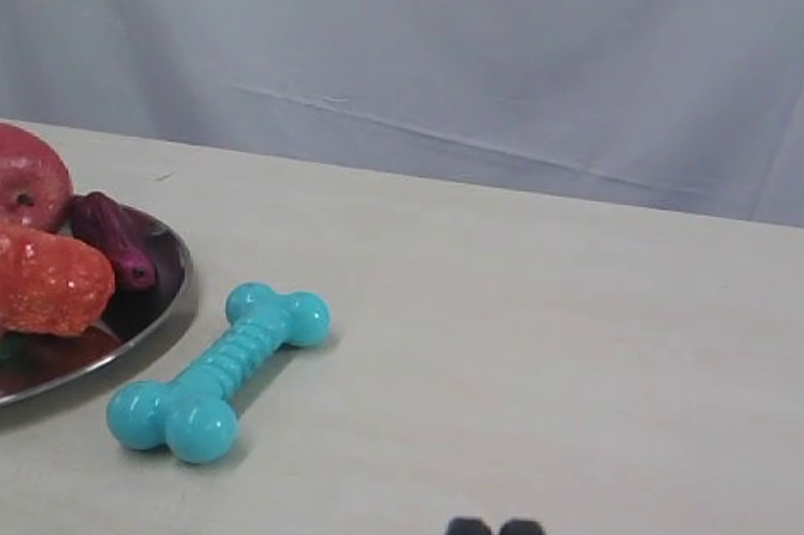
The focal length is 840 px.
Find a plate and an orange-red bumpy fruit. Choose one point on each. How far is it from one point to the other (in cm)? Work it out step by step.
Plate: at (50, 361), depth ≈ 43.9 cm
Orange-red bumpy fruit: at (11, 276), depth ≈ 41.4 cm
Offset in the image plane ≈ 4.2 cm
Depth offset = 43.9 - 41.4 = 2.5 cm
Straight-line distance = √(offset in the image plane² + depth offset²) = √(4.2² + 2.5²) = 4.9 cm
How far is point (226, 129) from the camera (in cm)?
105.9
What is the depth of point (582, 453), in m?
0.412
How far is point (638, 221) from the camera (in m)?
0.646
